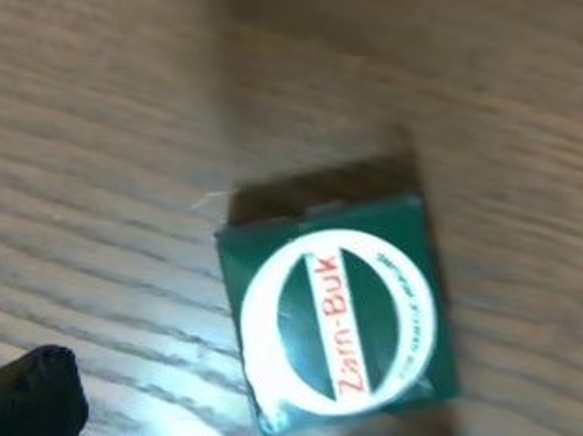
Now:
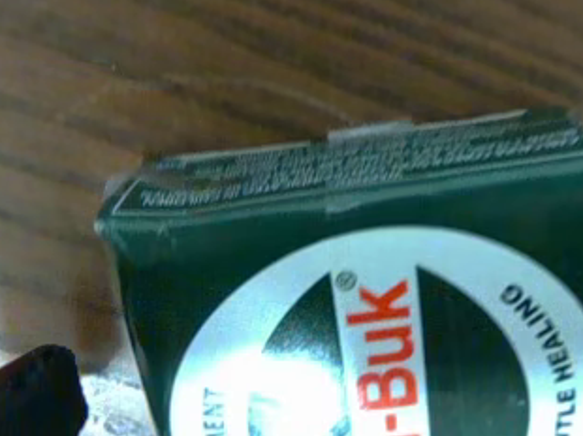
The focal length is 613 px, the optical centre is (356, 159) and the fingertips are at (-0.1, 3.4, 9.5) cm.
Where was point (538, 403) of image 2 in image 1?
[401, 309]
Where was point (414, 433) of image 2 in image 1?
[347, 328]
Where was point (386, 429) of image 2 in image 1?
[336, 326]
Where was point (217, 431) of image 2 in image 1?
[262, 327]
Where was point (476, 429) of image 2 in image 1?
[376, 325]
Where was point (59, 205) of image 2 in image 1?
[187, 253]
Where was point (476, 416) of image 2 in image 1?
[375, 318]
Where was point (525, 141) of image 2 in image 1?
[384, 199]
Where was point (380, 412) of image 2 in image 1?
[332, 317]
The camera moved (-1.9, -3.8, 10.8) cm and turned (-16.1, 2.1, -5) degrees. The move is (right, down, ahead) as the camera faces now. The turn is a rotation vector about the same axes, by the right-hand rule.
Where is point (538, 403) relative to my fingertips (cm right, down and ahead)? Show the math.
In image 1: (401, 309)
Lens distortion: small
Without the rotation = (401, 309) rotated by (16.1, -2.1, 5) degrees = (372, 136)
Disparity in y = 136 − 403 = -267 px
Pixels from centre = 136 − 159 = -23 px
Depth = (focal length × move down − pixels from centre × move ahead) / disparity = (613 × (-3.8) − (-23) × 10.8) / (-267) = (-2329.4 − (-248.4)) / (-267) = -2081 / (-267) = 7.8 cm
Right of the camera = (x − centre x) × depth / focal length = (538 − 356) × 7.8 / 613 = 2.3 cm
Down from the camera = (y − centre y) × depth / focal length = (403 − 159) × 7.8 / 613 = 3.1 cm
Offset = (right, down, depth) − fingertips = (2.3, 3.1, 7.8) − (-0.1, 3.4, 9.5) = (2.4, -0.3, -1.7) cm
Would the fingertips close on that exact spot? maybe
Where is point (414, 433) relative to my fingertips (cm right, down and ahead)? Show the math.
In image 1: (347, 328)
Lens distortion: small
Without the rotation = (347, 328) rotated by (16.1, -2.1, 5) degrees = (318, 150)
Disparity in y = 150 − 433 = -283 px
Pixels from centre = 150 − 159 = -9 px
Depth = (focal length × move down − pixels from centre × move ahead) / disparity = (613 × (-3.8) − (-9) × 10.8) / (-283) = (-2329.4 − (-97.2)) / (-283) = -2232.2 / (-283) = 7.9 cm
Right of the camera = (x − centre x) × depth / focal length = (414 − 356) × 7.9 / 613 = 0.7 cm
Down from the camera = (y − centre y) × depth / focal length = (433 − 159) × 7.9 / 613 = 3.5 cm
Offset = (right, down, depth) − fingertips = (0.7, 3.5, 7.9) − (-0.1, 3.4, 9.5) = (0.8, 0.1, -1.6) cm
Would the fingertips close on that exact spot? yes
